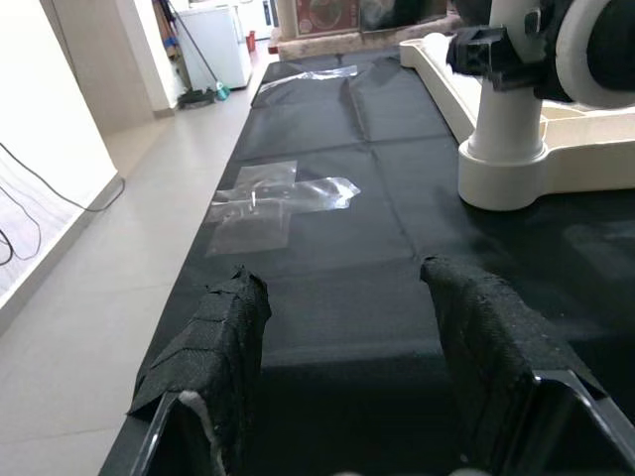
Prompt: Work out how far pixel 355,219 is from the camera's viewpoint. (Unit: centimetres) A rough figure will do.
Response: The camera is 28 centimetres from pixel 355,219.

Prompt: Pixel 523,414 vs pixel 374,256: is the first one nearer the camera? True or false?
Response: True

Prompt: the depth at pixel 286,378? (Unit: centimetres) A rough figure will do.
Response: That's 18 centimetres.

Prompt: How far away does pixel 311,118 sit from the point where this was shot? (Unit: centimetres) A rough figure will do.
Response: 49 centimetres, roughly.

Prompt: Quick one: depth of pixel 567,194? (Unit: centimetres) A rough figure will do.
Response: 27 centimetres, roughly.

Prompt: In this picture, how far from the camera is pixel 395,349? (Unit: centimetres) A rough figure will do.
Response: Pixel 395,349 sits about 19 centimetres away.

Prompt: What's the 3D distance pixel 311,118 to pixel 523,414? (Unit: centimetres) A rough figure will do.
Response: Straight line: 46 centimetres.

